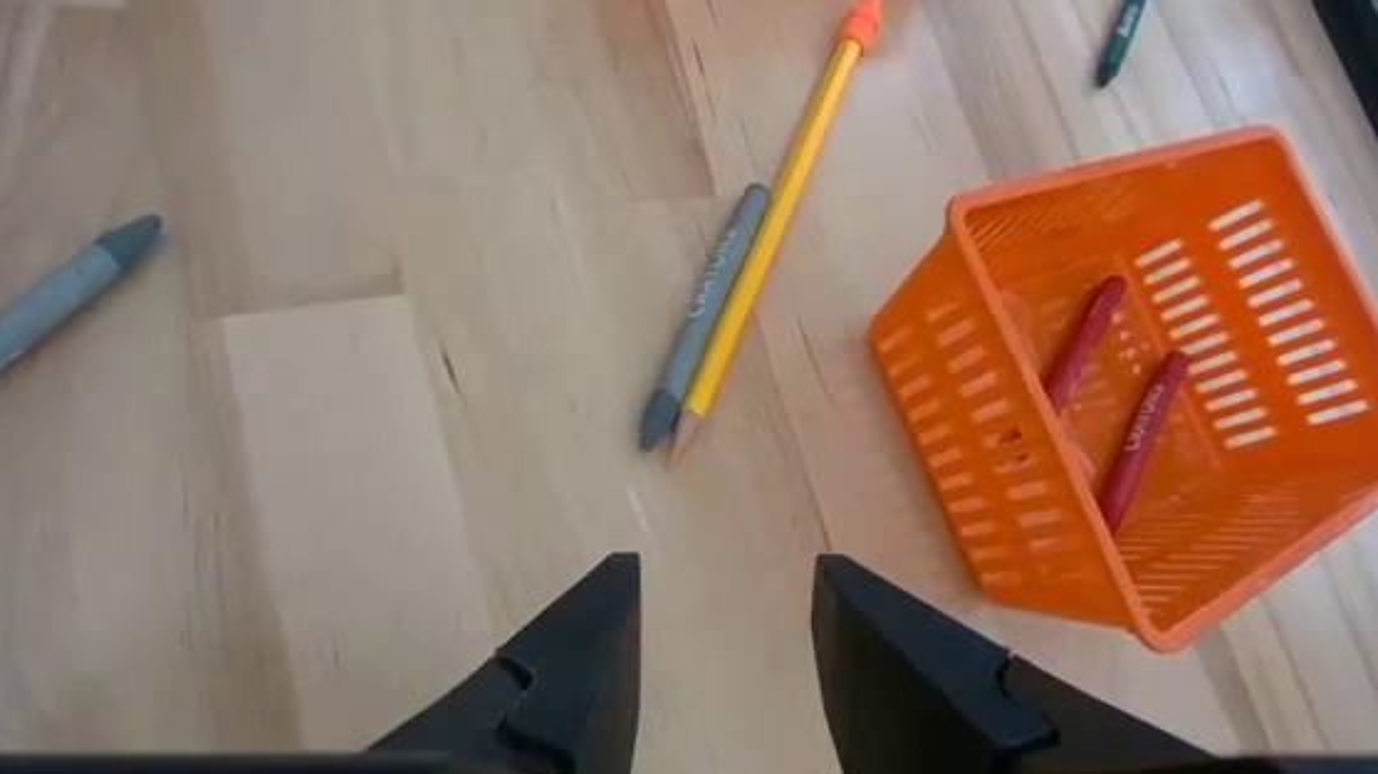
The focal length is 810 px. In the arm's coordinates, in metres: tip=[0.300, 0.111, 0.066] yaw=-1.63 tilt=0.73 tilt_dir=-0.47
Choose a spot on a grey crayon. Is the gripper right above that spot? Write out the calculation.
Grey crayon: pixel (11, 332)
Going straight down, the gripper lands at: (585, 630)
Offset right in the image ~ -0.118 m
Offset up in the image ~ 0.052 m
Image right, in the arm's axes = (cos(yaw), sin(yaw)) = (cos(-1.63), sin(-1.63)) = (-0.059, -0.998)
Image up, in the arm's axes = (-sin(yaw), cos(yaw)) = (0.998, -0.059)
Move = offset right * image right + offset up * image up = -0.118 * (-0.059, -0.998) + 0.052 * (0.998, -0.059) = (0.059, 0.115) m
Target = tip + move = (0.300, 0.111) + (0.059, 0.115) = (0.359, 0.226) m
Distance to move = sqrt(0.059**2 + 0.115**2) = 0.129 m
Lined up (within 0.02 m)? 0.129 >= 0.02, so no
